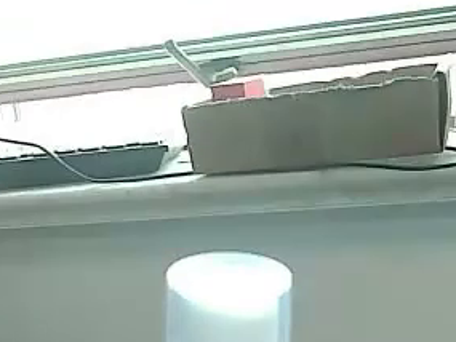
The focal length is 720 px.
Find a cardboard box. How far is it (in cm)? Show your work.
Pixel: (378, 115)
Opposite edges: (187, 139), (449, 106)
Apparent size = sqrt((449 - 187)**2 + (139 - 106)**2) = 264 px
Real size ~ 17.6 cm
Depth = focal length * real size / apparent size = 720 * 17.6 / 264 = 48.0 cm
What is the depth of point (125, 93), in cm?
93.7
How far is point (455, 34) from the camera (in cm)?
80.3
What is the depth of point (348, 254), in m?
0.538
